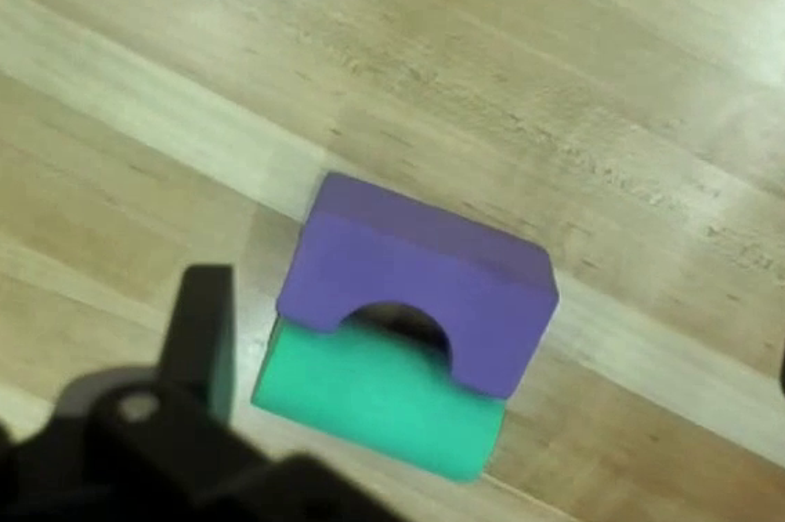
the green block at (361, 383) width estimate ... 35 millimetres
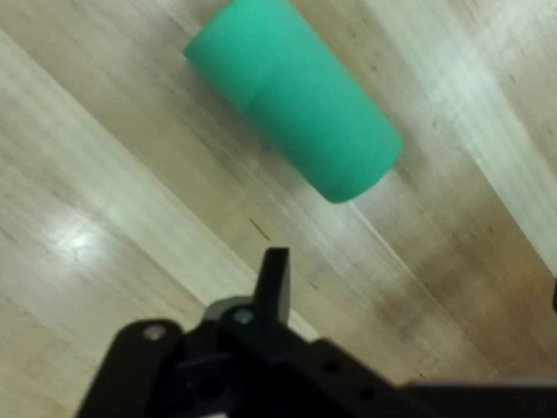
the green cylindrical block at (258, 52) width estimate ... 36 millimetres
